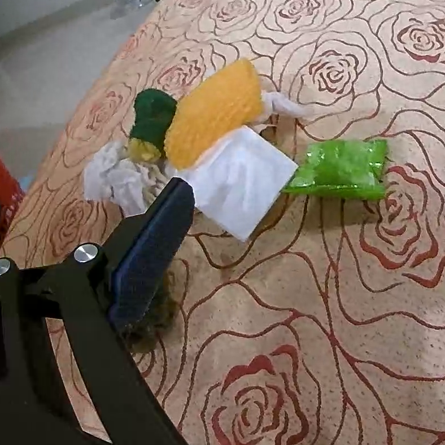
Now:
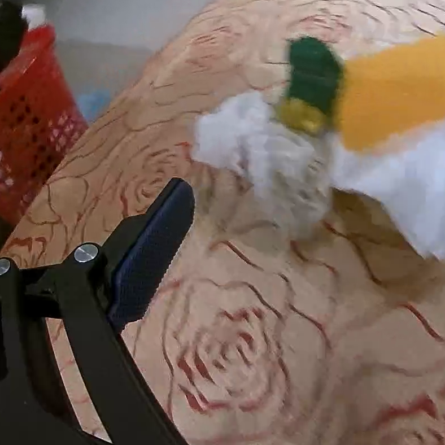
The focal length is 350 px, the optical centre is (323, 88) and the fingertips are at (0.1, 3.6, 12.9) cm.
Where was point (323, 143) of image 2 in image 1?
[162, 167]
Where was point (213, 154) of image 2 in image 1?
[92, 193]
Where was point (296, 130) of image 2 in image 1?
[140, 162]
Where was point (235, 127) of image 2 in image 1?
[101, 169]
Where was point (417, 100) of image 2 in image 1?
[216, 120]
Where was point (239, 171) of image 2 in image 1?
[112, 200]
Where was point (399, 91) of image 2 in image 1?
[203, 116]
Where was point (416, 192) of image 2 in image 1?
[217, 191]
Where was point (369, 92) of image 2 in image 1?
[185, 122]
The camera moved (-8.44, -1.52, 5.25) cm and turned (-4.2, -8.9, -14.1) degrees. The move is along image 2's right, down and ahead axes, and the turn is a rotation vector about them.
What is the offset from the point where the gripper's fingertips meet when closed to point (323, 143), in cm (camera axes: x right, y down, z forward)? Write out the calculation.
Same point in image 1: (162, 167)
Lens distortion: too large to triangulate
Depth by eye ≈ 18.0 cm
Right of the camera = (x − centre x) × depth ÷ focal length = (323 − 323) × 18.0 ÷ 350 = 0.0 cm
Down from the camera = (y − centre y) × depth ÷ focal length = (143 − 88) × 18.0 ÷ 350 = 2.8 cm
From the fingertips = (right, down, depth) − fingertips = (0.0, 2.8, 18.0) − (0.1, 3.6, 12.9) = (-0.1, -0.8, 5.1) cm
Between the fingers? no
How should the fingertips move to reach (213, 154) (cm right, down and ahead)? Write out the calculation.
Same point in image 1: (92, 193)
Lens distortion: too large to triangulate
Depth by eye ≈ 17.9 cm
Right of the camera ≈ -5.9 cm
Down from the camera ≈ 3.6 cm
From the fingertips = (right, down, depth) − fingertips = (-5.9, 3.6, 17.9) − (0.1, 3.6, 12.9) = (-6.0, 0.0, 5.0) cm
Between the fingers? no
